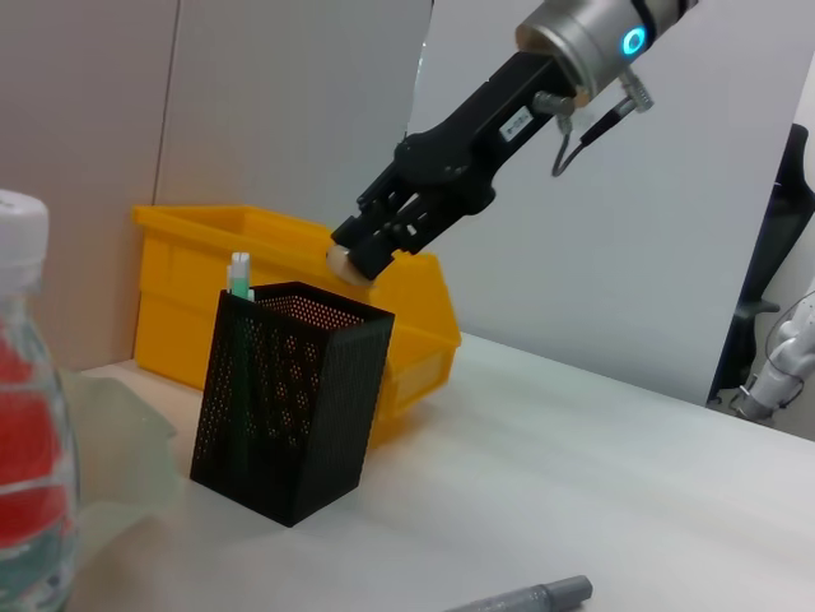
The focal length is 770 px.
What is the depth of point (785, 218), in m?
2.423
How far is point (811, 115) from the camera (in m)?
2.395
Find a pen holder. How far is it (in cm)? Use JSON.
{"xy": [298, 353], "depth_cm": 39.1}
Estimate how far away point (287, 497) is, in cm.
40.5
